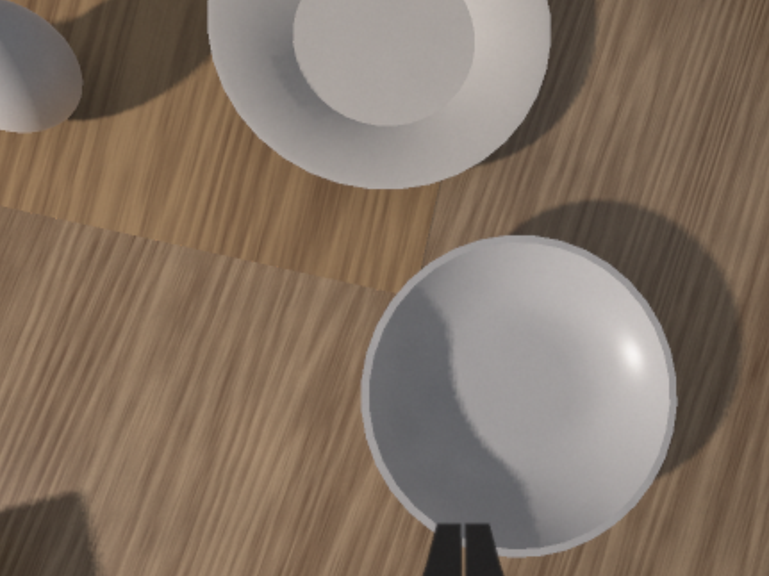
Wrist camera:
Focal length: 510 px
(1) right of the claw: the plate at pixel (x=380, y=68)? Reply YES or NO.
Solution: NO
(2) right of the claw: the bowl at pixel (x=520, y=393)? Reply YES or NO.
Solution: YES
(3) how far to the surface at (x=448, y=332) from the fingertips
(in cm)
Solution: Approximately 10.3 cm
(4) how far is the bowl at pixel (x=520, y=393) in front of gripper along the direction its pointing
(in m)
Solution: Approximately 0.095 m
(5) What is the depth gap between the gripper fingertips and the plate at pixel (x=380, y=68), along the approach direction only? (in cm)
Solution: Approximately 14.0 cm
